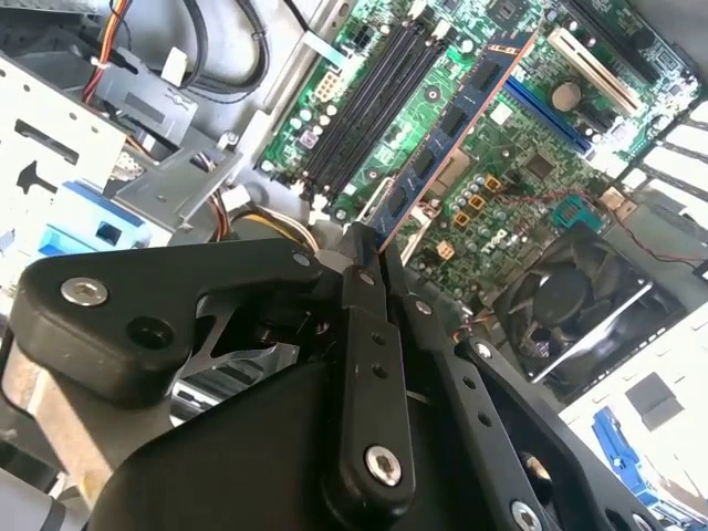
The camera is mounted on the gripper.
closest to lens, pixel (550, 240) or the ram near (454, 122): ram near (454, 122)
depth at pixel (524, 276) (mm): 335
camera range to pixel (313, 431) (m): 0.072
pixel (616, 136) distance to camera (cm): 33.3
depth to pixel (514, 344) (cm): 30.5
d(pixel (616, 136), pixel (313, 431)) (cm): 35.7
